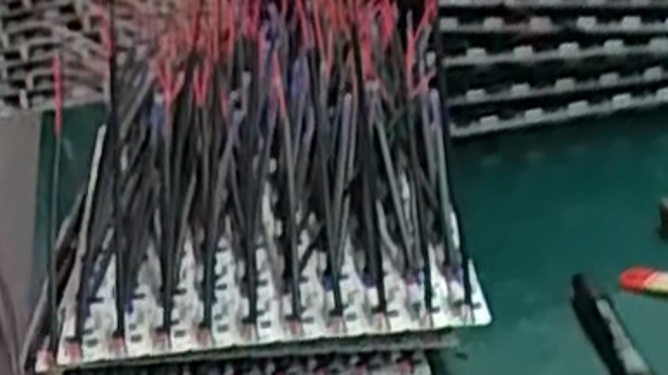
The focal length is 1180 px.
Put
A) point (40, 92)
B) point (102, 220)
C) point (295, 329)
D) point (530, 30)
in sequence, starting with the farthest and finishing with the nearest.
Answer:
point (40, 92) → point (530, 30) → point (102, 220) → point (295, 329)

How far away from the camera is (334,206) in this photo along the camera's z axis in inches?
24.37

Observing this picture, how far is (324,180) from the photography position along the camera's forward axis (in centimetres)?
64.4

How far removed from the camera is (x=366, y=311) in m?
0.550

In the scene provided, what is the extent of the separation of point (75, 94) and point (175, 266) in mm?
530

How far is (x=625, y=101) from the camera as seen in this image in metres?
0.918

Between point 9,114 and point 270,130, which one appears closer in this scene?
point 270,130

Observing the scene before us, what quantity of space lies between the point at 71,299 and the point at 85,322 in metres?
0.034

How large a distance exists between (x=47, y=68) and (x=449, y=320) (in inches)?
24.79

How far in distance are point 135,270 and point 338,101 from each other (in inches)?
7.04

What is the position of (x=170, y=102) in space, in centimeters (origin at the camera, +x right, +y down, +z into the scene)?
(-9.1, -4.7, 66.5)

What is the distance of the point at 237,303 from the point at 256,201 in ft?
0.289

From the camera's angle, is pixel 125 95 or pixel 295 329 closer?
pixel 295 329

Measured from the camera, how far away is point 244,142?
2.138 ft

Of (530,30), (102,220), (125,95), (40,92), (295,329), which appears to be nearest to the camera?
(295,329)

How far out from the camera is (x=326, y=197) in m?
0.627

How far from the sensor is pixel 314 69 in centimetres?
72.0

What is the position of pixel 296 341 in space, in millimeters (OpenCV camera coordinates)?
(-17, 71, 541)

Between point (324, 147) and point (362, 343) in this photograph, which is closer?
point (362, 343)

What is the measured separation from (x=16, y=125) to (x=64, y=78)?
0.061m

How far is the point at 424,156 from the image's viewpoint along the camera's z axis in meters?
0.650

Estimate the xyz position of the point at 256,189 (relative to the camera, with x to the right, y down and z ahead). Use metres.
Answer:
(-0.041, 0.001, 0.636)

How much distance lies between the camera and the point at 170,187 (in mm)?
619
